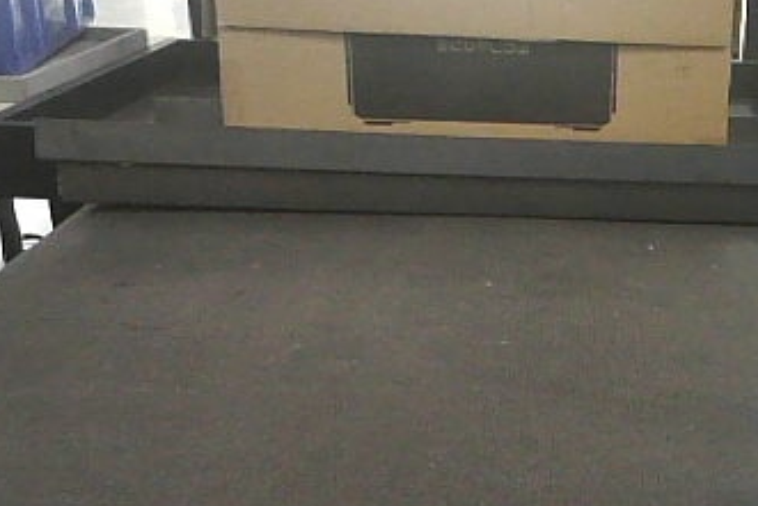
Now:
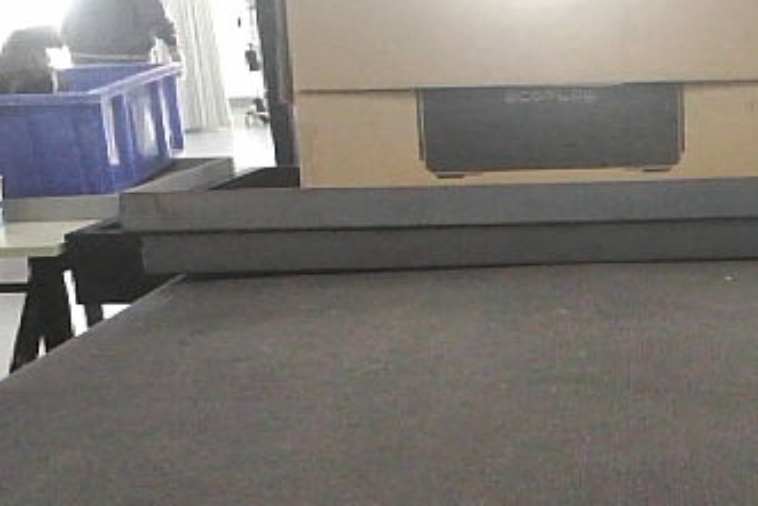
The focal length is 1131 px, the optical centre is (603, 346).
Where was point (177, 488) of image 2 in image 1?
[108, 496]
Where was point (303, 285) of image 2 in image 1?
[227, 227]
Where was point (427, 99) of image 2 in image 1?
[355, 43]
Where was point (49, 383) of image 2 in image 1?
out of view
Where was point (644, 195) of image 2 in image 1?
[574, 155]
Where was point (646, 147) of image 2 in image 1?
[577, 105]
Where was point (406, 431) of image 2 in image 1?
[332, 433]
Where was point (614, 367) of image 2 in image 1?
[536, 360]
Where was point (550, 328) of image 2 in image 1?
[475, 304]
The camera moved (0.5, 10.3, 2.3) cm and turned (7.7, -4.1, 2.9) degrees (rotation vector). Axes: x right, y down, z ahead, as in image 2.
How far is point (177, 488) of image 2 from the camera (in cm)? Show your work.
Match in image 1: (108, 496)
Lens distortion: small
Corrected for the turn = (108, 496) rotated by (-7.7, 4.1, -2.9) degrees = (201, 671)
Shift in y = 671 − 488 = 183 px
Pixels from centre = 671 − 346 = 325 px
Depth = (focal length × move down − pixels from centre × move ahead) / shift = (1131 × 10.3 − 325 × 2.3) / 183 = (11649.3 − 747.5) / 183 = 10901.8 / 183 = 59.6 cm
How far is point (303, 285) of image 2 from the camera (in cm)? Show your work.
Match in image 1: (227, 227)
Lens distortion: small
Corrected for the turn = (227, 227) rotated by (-7.7, 4.1, -2.9) degrees = (315, 397)
Shift in y = 397 − 285 = 112 px
Pixels from centre = 397 − 346 = 51 px
Depth = (focal length × move down − pixels from centre × move ahead) / shift = (1131 × 10.3 − 51 × 2.3) / 112 = (11649.3 − 117.3) / 112 = 11532 / 112 = 103.0 cm
